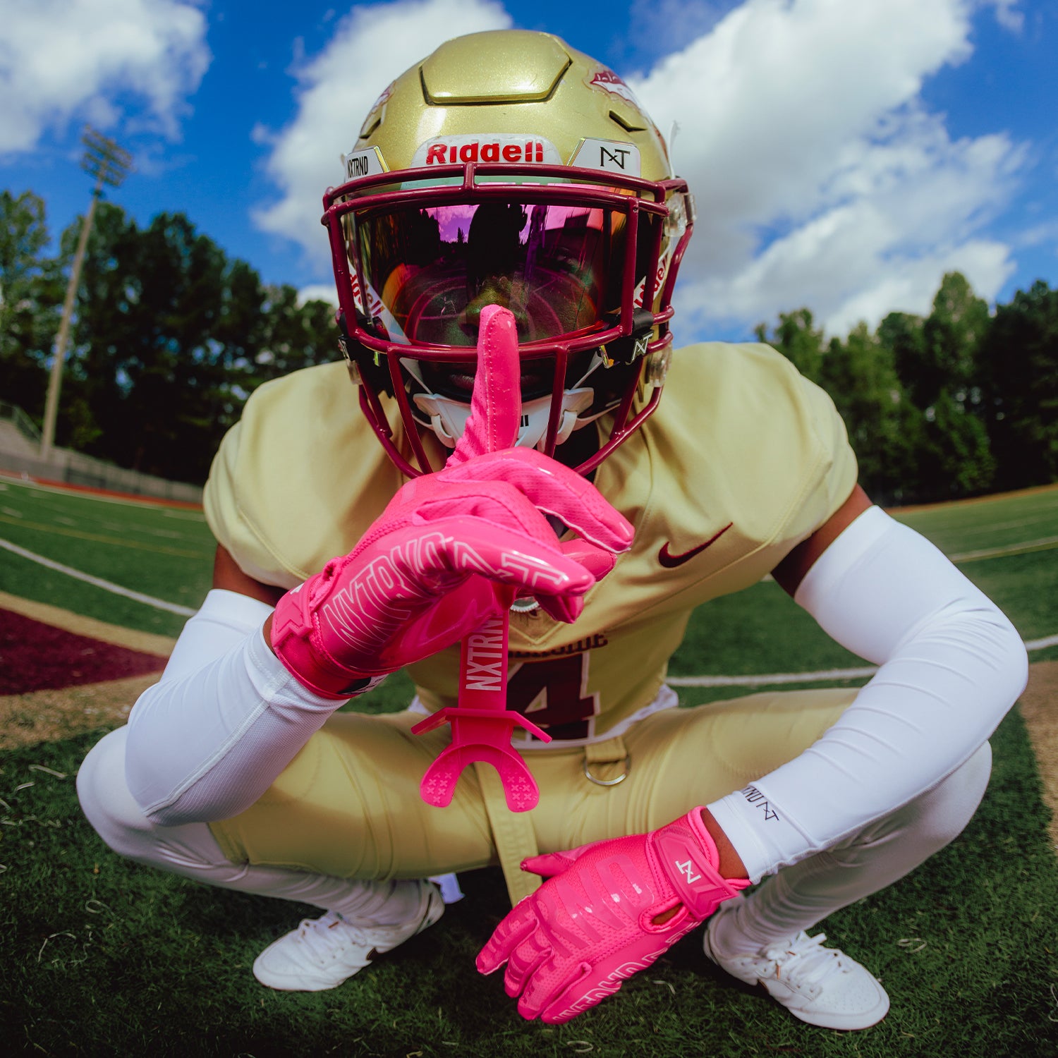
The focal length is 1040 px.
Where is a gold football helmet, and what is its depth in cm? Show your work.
Pixel: (513, 239)
Edge pixels: (510, 29), (520, 442)
Apparent span = √((520 - 510)² + (442 - 29)²) = 413 px
Physical span ≈ 29.6 cm
Distance = focal length · physical span / apparent span = 1040 · 29.6 / 413 = 74.5 cm
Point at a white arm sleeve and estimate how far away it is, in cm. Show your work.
Pixel: (895, 707)
Edge pixels: (755, 878), (952, 567)
Apparent span = √((952 - 755)² + (878 - 567)²) = 368 px
Physical span ≈ 25.2 cm
Distance = focal length · physical span / apparent span = 1040 · 25.2 / 368 = 71.2 cm
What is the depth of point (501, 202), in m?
0.71
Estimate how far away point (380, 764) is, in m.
0.82
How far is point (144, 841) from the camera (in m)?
0.75
